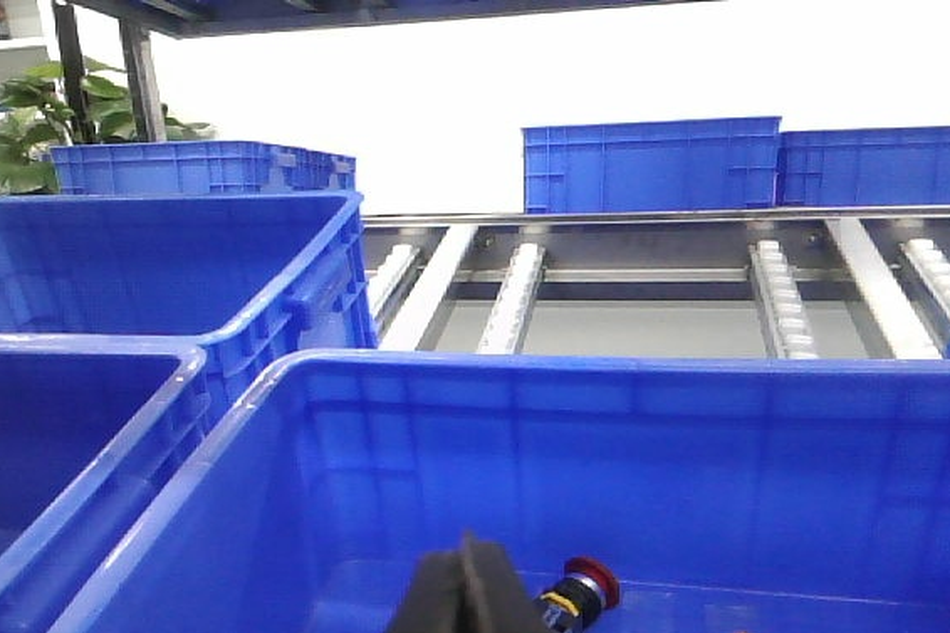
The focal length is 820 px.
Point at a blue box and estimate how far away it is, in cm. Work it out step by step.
Pixel: (680, 163)
Edges: (526, 169), (776, 162)
Span in the image = √((776 - 526)² + (169 - 162)²) = 250 px
Actual span ≈ 41.5 cm
Depth = focal length × actual span / span in the image = 820 × 41.5 / 250 = 136.1 cm
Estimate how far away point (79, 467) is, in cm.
58.2
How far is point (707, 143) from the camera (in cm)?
139.4
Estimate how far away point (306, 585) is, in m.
0.524
